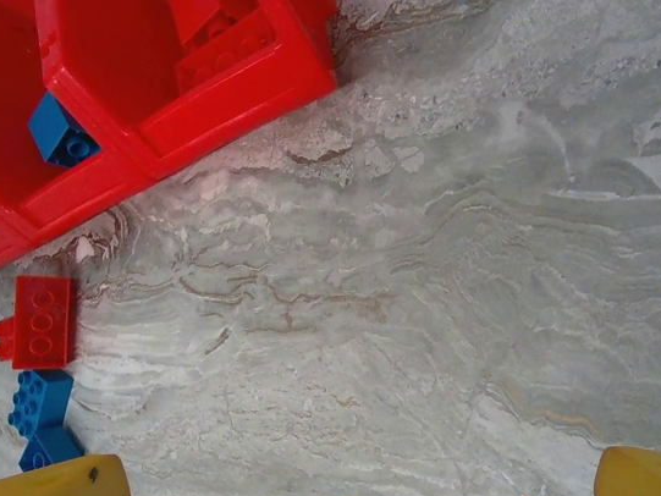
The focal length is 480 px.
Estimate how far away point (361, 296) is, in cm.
23.0
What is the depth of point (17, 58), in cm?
34.2
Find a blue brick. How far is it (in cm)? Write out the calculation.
Position in the image: (42, 397)
Edge pixels: (31, 435), (47, 370)
Span in pixels = √((47 − 31)² + (435 − 370)²) = 67 px
Physical span ≈ 4.7 cm
Distance from the camera = focal length × physical span ÷ span in pixels = 480 × 4.7 ÷ 67 = 33.7 cm
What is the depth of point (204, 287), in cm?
28.2
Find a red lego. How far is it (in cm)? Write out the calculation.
Position in the image: (36, 336)
Edge pixels: (33, 276), (33, 369)
Span in pixels = 369 − 276 = 93 px
Physical span ≈ 6.4 cm
Distance from the camera = focal length × physical span ÷ span in pixels = 480 × 6.4 ÷ 93 = 33.0 cm
